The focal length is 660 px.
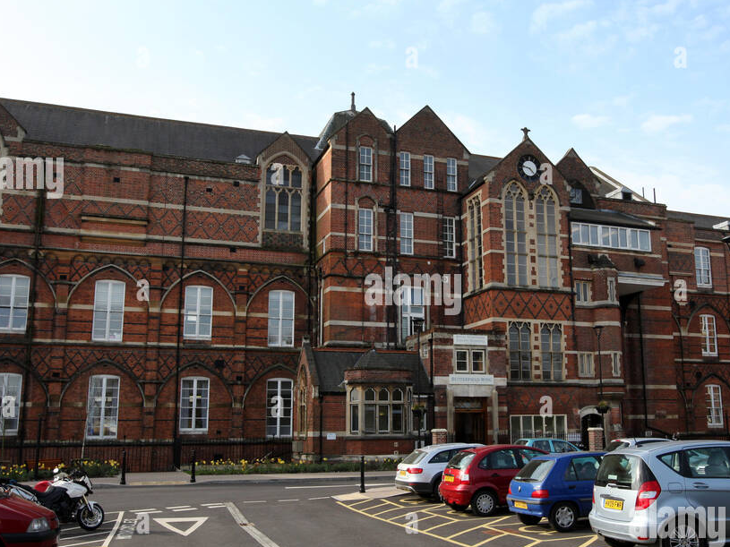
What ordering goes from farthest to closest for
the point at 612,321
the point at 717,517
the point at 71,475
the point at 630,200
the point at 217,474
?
1. the point at 630,200
2. the point at 612,321
3. the point at 217,474
4. the point at 71,475
5. the point at 717,517

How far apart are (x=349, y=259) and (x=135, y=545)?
2364 cm

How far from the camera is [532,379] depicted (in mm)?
32306

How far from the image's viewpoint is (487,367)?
30.9 metres

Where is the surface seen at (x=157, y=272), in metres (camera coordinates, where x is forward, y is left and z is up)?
(33.93, 10.32, -0.03)

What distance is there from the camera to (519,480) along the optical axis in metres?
12.7

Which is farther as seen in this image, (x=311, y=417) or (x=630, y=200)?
(x=630, y=200)

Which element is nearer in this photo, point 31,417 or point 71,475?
point 71,475

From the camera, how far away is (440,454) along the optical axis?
17612 millimetres

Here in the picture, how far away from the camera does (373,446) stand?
1162 inches

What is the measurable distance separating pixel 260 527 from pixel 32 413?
2110 cm

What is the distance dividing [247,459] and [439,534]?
21.7 meters

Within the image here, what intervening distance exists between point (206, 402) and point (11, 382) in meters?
8.57

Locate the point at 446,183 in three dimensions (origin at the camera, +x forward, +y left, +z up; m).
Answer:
(37.85, -4.69, 5.10)

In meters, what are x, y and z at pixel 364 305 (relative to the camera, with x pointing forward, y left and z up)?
(34.36, 0.01, -1.71)

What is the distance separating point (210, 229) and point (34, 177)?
8415 mm

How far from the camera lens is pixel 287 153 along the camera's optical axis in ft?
123

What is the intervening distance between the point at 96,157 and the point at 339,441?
61.9 feet

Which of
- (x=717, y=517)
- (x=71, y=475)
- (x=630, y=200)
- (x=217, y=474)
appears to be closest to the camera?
(x=717, y=517)

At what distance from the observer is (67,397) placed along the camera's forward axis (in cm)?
3129

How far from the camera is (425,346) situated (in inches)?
1242

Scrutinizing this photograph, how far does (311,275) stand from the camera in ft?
118

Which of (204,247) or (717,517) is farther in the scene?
(204,247)
